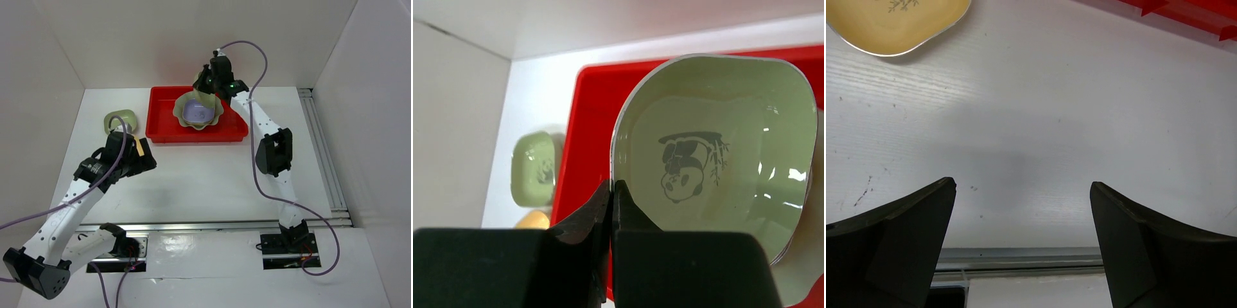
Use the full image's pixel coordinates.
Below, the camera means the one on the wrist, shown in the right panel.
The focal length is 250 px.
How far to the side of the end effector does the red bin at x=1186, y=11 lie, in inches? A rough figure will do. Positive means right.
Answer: 8
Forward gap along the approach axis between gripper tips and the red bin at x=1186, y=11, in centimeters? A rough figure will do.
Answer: 27
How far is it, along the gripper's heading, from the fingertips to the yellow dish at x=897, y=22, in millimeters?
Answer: 195
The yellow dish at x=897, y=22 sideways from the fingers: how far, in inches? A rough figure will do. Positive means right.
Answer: -5
